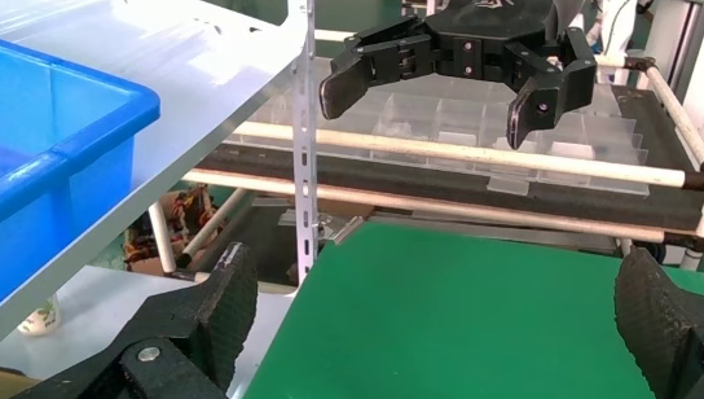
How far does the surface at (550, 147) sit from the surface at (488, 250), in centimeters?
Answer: approximately 31.3 cm
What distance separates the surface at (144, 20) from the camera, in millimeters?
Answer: approximately 600 mm
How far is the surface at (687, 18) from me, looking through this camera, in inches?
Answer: approximately 64.3 in
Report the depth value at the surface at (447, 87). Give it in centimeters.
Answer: approximately 125.2 cm
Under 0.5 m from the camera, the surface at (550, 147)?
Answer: no
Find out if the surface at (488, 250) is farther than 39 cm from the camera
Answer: yes
